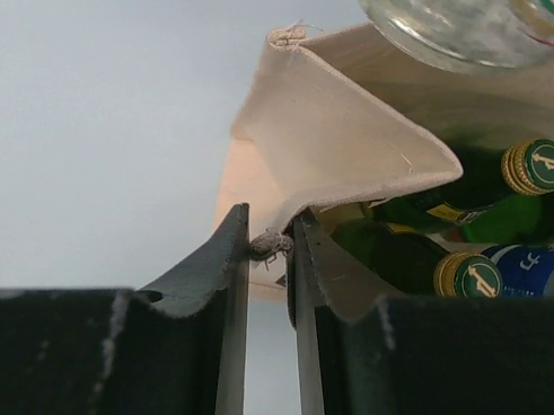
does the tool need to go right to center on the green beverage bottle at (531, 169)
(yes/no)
yes
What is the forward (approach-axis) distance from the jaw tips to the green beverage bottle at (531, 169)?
48 mm
